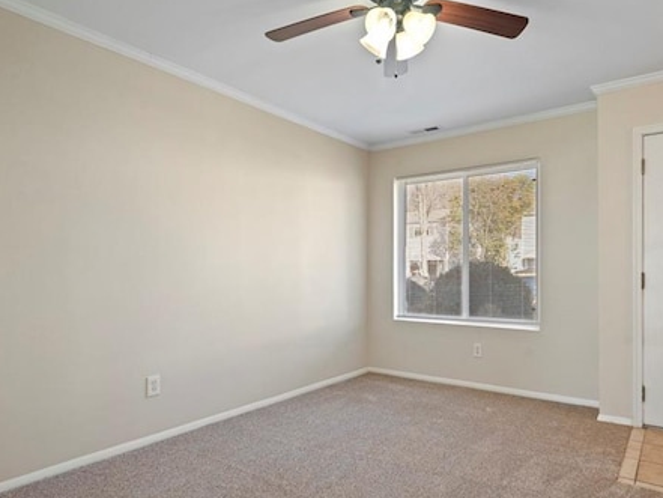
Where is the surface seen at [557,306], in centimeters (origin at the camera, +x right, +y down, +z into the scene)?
(190, 48, 355)

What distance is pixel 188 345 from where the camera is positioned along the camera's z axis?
319 centimetres

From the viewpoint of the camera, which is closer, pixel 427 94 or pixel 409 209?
pixel 427 94

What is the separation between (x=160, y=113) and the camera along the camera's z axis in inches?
123

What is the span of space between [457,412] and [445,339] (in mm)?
989

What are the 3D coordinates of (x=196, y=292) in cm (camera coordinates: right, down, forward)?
(-93, 31, 326)

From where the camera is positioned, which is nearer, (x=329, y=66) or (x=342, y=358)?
(x=329, y=66)

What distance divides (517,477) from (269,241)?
8.20 ft

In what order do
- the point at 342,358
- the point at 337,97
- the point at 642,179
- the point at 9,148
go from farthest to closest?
the point at 342,358, the point at 337,97, the point at 642,179, the point at 9,148

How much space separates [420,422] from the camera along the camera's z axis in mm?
3143

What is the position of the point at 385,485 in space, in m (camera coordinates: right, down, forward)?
(0.29, 1.22, 2.24)

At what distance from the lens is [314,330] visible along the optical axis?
164 inches

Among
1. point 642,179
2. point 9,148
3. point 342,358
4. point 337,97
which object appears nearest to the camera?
point 9,148

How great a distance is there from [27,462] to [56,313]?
2.53ft

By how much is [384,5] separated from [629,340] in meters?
2.71

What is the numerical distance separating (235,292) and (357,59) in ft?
6.18

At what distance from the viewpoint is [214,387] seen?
3334 mm

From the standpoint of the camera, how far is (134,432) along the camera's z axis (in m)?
2.89

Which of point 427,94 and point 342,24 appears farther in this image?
point 427,94

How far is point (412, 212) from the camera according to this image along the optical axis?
4.64 metres

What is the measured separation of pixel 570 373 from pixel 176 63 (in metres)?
3.73

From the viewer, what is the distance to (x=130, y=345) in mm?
2894

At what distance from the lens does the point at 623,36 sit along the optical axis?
8.00 feet
